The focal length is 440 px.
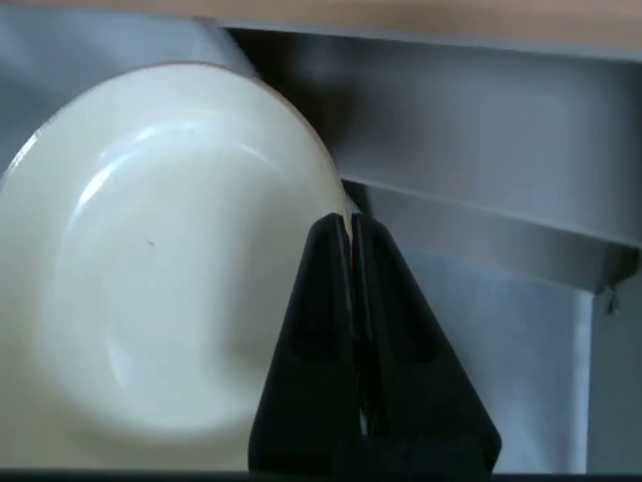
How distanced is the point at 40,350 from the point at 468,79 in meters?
0.54

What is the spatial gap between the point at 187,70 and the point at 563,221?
0.45 m

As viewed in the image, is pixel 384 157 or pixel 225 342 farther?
pixel 384 157

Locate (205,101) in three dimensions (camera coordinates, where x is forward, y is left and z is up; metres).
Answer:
(0.153, 0.040, 0.049)

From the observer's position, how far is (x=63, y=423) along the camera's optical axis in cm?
14.6

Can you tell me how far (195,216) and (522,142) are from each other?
46.0 cm

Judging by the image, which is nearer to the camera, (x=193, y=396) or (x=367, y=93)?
(x=193, y=396)

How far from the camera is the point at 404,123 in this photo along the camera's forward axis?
1.851ft

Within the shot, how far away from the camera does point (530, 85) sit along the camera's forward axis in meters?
0.53

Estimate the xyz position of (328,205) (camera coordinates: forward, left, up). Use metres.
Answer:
(0.133, -0.002, 0.011)

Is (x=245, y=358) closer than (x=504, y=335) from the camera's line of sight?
Yes

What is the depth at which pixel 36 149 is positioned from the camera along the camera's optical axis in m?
0.16

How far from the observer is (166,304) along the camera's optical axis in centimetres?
15.8

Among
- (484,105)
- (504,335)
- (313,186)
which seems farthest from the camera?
(504,335)

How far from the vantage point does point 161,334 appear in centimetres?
15.7

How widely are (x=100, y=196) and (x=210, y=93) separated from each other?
60 millimetres

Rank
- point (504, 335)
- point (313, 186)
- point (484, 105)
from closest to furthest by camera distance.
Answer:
point (313, 186), point (484, 105), point (504, 335)

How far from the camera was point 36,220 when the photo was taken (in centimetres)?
16.2

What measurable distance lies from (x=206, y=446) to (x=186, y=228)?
75 mm

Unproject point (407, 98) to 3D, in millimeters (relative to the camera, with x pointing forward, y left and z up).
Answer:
(571, -112, 185)

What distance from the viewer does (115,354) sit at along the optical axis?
157mm

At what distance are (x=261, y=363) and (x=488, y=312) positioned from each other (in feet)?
2.54

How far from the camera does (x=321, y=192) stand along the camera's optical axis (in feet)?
0.44
